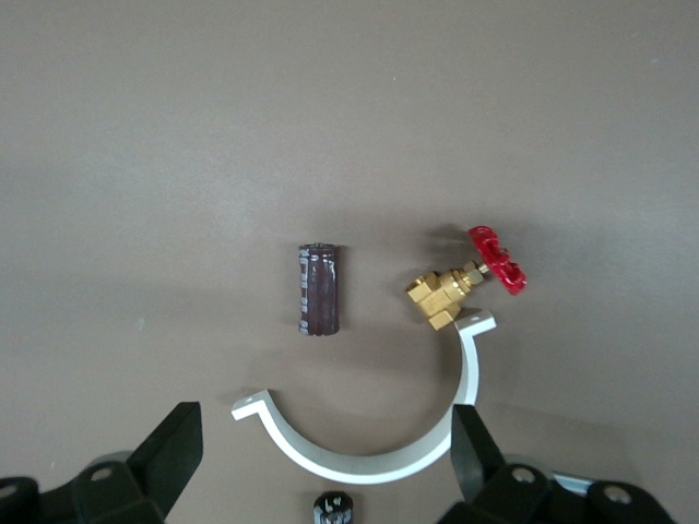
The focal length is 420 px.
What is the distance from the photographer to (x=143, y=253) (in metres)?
0.317

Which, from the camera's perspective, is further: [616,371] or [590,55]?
[616,371]

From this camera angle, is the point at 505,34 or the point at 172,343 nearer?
the point at 505,34

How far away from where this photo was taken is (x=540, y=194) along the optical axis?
0.301m

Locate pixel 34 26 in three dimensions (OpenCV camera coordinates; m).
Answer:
(-0.227, -0.171, 0.300)

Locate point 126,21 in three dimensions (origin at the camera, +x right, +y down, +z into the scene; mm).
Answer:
(-161, -174, 298)

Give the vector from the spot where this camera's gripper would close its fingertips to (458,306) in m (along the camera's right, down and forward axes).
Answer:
(0.083, -0.035, 0.131)

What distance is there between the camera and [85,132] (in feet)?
1.010

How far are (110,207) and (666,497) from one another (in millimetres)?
477

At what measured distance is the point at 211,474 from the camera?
33.6 cm

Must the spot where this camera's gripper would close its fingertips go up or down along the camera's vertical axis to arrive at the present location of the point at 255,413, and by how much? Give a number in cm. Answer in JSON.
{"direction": "down", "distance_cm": 4.3}

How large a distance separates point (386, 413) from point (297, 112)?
233 mm

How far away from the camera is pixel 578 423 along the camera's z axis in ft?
1.050

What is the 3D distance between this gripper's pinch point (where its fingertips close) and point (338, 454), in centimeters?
18.6

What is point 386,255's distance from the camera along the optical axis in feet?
1.020

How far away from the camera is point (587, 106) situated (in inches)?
11.52

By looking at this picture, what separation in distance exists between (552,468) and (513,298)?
0.139 metres

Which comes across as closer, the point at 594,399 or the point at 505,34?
the point at 505,34

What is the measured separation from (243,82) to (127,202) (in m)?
0.123

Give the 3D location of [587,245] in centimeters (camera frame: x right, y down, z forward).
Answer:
(16.9, -1.6, 30.4)

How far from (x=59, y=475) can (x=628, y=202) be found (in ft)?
1.599

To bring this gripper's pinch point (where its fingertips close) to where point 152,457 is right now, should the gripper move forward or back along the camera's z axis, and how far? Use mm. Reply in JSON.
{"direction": "back", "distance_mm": 49}

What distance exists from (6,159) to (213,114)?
0.528ft

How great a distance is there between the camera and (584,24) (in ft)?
0.941

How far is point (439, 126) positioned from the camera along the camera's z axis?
0.298 meters
